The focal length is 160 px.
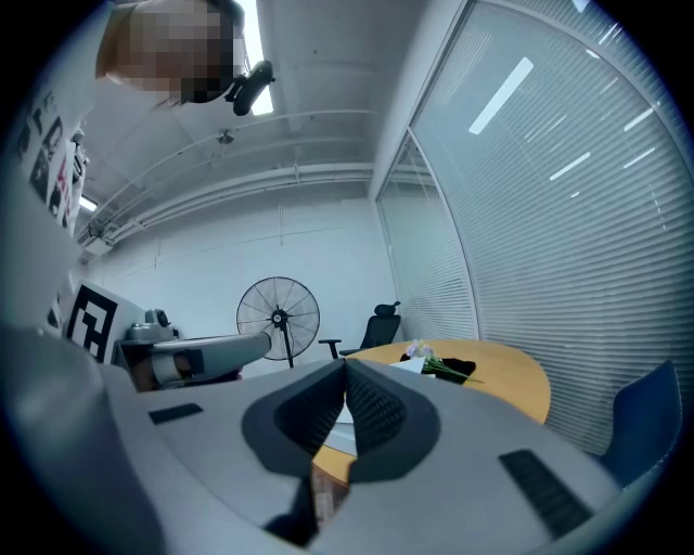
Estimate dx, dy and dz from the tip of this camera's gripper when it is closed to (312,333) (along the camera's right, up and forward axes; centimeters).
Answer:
(-35.1, -47.9, 138.7)

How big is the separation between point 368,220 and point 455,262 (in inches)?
62.58

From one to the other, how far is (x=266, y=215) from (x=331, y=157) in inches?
53.53

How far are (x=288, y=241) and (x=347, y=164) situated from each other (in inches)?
50.59

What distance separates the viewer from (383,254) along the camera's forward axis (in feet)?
7.031

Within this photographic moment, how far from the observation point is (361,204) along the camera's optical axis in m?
2.353

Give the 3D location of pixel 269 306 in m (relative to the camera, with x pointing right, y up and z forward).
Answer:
(-0.772, -0.272, 1.453)

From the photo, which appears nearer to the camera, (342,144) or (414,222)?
(414,222)

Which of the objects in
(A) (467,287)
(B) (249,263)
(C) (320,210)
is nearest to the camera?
(A) (467,287)

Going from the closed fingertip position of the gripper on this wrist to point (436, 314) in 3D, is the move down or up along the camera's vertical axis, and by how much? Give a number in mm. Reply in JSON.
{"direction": "down", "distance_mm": 247}

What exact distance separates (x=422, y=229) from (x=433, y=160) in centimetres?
53.1

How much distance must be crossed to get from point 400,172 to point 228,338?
178.1 centimetres

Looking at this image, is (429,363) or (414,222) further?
(414,222)

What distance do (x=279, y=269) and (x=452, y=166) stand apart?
2074mm

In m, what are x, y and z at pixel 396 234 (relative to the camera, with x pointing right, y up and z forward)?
(0.516, 0.484, 1.758)

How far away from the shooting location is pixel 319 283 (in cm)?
203.5

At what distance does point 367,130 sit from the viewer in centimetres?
181.6

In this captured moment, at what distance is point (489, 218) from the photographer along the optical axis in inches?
25.47

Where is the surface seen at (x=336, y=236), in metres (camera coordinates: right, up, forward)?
(-0.187, 0.564, 2.196)

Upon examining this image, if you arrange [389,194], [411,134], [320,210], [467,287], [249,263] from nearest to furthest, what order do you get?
[467,287]
[411,134]
[389,194]
[249,263]
[320,210]

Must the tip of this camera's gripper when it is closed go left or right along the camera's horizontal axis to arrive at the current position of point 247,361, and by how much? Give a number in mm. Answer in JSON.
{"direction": "left", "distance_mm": 83}

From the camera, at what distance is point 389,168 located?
4.968 ft

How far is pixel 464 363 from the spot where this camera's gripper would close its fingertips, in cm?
68.0

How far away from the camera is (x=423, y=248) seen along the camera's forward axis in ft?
4.221

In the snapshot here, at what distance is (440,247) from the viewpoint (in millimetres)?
1065

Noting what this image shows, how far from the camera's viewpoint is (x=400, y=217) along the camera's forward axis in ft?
5.172

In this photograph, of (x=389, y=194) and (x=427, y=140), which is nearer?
(x=427, y=140)
